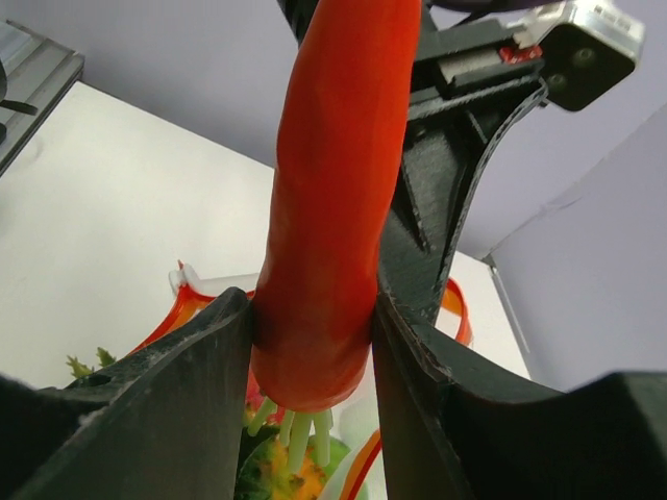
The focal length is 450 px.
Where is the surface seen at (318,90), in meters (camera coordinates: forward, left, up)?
(0.095, 0.003, 0.034)

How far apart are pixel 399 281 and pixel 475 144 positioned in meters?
0.065

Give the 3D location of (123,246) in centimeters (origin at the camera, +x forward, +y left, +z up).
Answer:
(42.6, 20.3, 0.4)

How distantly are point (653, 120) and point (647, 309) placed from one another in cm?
28.7

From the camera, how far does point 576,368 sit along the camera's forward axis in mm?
649

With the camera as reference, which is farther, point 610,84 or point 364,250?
point 610,84

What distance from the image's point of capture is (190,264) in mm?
455

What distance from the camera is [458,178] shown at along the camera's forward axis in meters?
0.182

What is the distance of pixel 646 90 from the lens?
64.6cm

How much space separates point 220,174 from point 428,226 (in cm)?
44.8

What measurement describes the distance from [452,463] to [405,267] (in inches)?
4.22

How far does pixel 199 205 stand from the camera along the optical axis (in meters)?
0.518

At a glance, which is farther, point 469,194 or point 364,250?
point 469,194

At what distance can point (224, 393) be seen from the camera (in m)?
0.107

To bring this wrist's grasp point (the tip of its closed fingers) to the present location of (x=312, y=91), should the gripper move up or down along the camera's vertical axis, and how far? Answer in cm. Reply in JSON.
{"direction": "up", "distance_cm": 5.1}

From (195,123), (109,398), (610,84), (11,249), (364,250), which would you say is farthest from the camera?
(195,123)

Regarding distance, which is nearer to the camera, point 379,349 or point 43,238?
point 379,349

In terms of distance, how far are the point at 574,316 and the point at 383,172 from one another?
2.237 feet

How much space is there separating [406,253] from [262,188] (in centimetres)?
46.0

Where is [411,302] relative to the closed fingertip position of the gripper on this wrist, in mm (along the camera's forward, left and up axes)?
(17, -36, -2)

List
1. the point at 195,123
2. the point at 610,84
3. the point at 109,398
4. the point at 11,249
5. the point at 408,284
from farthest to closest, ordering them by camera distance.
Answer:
the point at 195,123 > the point at 11,249 > the point at 610,84 > the point at 408,284 > the point at 109,398

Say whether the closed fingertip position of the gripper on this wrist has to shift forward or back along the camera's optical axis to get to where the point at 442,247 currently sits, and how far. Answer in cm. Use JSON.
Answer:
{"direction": "forward", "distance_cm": 2.6}

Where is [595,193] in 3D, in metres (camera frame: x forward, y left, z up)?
(0.715, -0.411, 0.089)

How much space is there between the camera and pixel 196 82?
59.9 centimetres

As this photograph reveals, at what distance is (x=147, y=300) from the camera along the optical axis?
1.323 feet

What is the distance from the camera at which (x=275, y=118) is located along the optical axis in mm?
641

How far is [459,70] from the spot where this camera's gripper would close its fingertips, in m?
0.105
